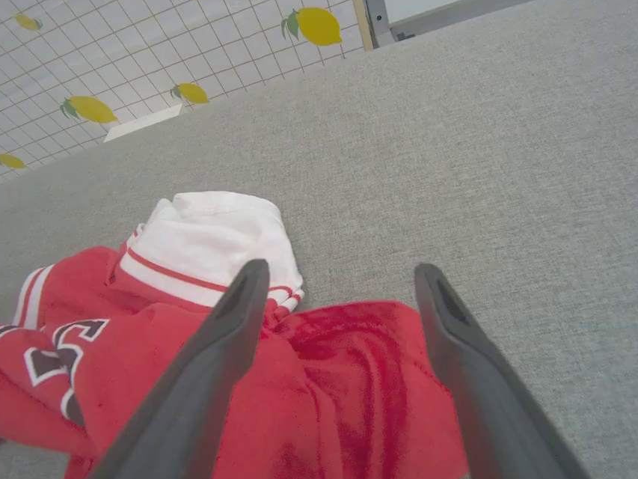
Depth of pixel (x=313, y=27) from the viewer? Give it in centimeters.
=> About 77.4 centimeters
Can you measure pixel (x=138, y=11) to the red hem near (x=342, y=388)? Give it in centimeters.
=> About 86.7 centimeters
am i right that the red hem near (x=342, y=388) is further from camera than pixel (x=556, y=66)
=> No
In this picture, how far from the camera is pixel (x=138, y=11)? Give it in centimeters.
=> About 74.0 centimeters
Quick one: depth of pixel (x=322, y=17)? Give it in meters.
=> About 0.760 meters
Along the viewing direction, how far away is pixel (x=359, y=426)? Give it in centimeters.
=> About 14.9 centimeters
